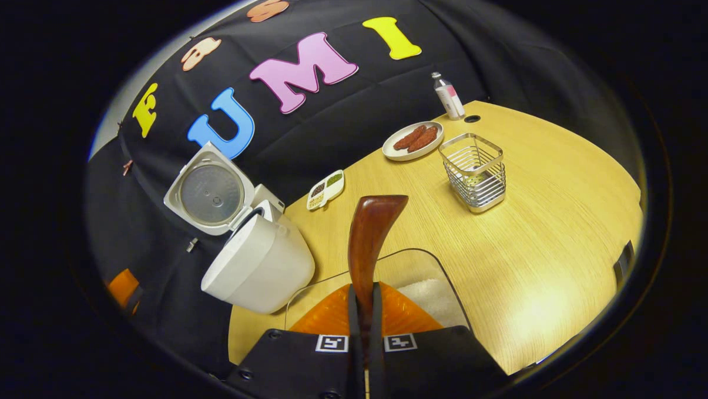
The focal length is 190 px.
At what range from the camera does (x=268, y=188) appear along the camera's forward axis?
0.815m

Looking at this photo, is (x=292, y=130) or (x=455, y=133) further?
(x=292, y=130)

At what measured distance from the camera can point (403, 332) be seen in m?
0.067

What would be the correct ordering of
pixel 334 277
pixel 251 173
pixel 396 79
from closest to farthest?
pixel 334 277
pixel 396 79
pixel 251 173

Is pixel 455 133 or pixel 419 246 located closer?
pixel 419 246

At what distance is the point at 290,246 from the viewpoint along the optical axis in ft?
1.019

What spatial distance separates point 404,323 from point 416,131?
1.951 feet

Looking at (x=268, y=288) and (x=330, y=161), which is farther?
(x=330, y=161)

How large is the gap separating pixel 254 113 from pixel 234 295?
71.9 cm

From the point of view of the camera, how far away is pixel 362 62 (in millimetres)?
542

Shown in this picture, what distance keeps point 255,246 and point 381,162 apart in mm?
447

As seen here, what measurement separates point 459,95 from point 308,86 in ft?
2.143

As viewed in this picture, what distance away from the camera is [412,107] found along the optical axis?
66.8cm

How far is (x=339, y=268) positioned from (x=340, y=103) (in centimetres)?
64.7

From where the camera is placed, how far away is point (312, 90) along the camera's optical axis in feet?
1.966

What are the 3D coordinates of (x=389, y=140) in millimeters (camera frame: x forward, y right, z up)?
(588, 115, 222)

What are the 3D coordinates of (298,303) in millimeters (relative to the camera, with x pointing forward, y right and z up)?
(314, -115, -238)

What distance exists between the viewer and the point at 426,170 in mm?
410

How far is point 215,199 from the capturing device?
43.8 centimetres

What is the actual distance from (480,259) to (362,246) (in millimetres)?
203

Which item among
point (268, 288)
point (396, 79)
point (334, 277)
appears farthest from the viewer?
point (396, 79)

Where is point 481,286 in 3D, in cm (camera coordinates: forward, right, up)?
(17.0, 15.8, -12.4)

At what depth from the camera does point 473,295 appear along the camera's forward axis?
17.0cm
